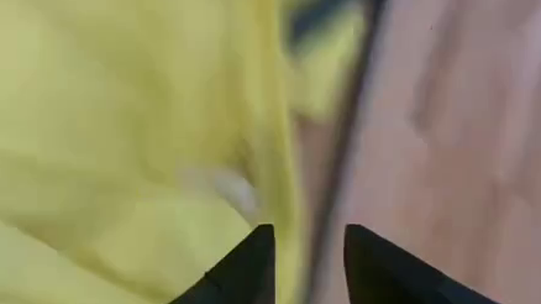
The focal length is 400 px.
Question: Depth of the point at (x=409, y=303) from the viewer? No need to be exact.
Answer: About 65 mm.

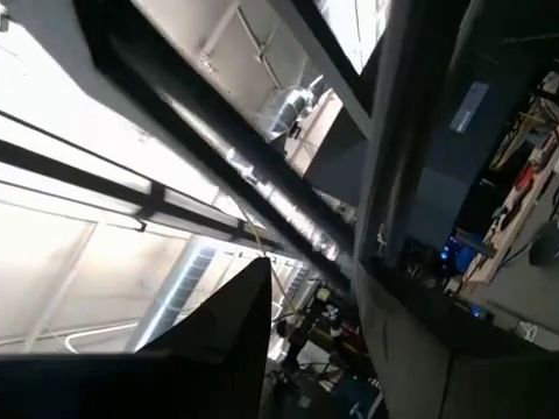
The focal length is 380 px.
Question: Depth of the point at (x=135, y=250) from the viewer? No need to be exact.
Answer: About 2842 mm.

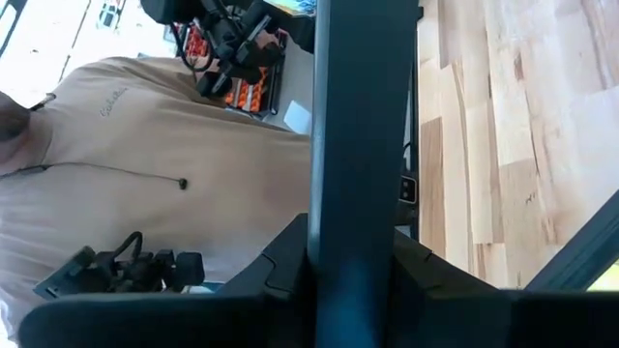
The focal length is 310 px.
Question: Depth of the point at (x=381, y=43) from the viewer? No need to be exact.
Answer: About 63 mm.

